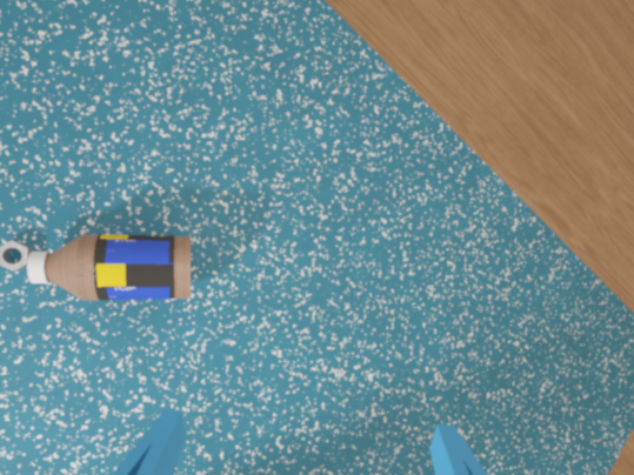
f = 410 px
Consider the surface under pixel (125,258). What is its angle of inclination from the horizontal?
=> 17 degrees
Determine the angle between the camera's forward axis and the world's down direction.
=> 18 degrees
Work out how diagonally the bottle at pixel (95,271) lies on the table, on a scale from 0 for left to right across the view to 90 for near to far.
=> 0 degrees
